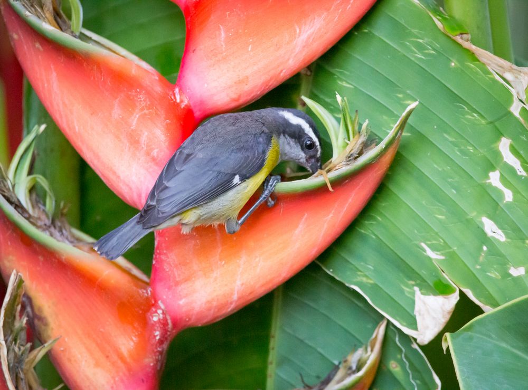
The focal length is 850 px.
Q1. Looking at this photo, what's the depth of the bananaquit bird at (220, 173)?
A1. About 32.9 cm from the camera.

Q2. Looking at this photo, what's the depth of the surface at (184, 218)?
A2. About 31.6 cm from the camera.

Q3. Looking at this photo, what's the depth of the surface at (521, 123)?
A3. About 30.5 cm from the camera.

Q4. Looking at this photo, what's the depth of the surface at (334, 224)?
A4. About 30.8 cm from the camera.

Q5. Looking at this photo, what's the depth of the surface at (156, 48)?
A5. About 35.3 cm from the camera.

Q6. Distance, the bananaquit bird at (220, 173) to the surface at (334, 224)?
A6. 5.1 cm or so.

